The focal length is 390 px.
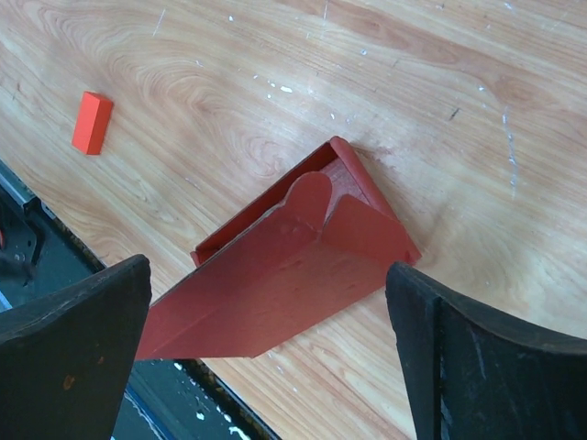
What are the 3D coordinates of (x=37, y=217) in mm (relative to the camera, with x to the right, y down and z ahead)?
(-270, -2, 404)

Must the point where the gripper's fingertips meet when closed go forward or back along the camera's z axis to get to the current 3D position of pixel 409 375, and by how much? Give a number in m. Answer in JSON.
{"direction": "back", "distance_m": 0.028}

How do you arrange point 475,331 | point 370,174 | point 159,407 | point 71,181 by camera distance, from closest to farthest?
1. point 475,331
2. point 370,174
3. point 159,407
4. point 71,181

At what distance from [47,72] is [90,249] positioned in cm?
18.2

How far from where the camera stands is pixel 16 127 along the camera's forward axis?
1.351 feet

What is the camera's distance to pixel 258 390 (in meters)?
0.284

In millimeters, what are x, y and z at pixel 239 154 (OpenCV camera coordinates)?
(-38, -46, 278)

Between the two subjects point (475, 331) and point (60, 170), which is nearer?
point (475, 331)

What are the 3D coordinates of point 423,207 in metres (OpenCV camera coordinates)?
(0.072, -0.007, 0.222)

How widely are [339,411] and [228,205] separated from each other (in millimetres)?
157

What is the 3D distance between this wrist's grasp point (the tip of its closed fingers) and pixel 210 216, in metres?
0.155

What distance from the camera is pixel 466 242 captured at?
0.698ft

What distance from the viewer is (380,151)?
0.231m

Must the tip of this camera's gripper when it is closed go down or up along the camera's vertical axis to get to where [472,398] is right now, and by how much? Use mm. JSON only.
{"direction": "down", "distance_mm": 19}

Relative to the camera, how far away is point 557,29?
0.615 feet

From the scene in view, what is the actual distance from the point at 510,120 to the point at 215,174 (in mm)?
190

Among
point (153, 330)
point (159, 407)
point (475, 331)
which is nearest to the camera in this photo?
point (475, 331)

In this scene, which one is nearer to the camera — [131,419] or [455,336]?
[455,336]

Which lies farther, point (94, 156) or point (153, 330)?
point (94, 156)

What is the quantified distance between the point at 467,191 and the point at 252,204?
129 mm

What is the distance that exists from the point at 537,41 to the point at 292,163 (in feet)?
0.477

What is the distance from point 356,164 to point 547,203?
96 mm

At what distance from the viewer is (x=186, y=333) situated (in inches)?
6.80

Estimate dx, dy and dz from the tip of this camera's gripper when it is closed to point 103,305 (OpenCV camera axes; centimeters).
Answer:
(-4.3, 0.7, -4.1)

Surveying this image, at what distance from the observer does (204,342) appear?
7.47 inches

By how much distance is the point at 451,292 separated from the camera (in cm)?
10.6

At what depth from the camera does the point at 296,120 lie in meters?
0.255
